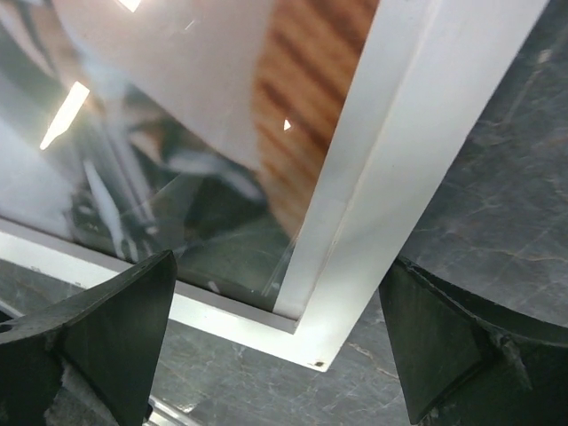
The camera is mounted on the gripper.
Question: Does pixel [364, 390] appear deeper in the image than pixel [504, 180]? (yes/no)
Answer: yes

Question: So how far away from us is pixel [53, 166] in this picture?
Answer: 152 millimeters

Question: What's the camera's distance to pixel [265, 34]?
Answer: 108 millimeters

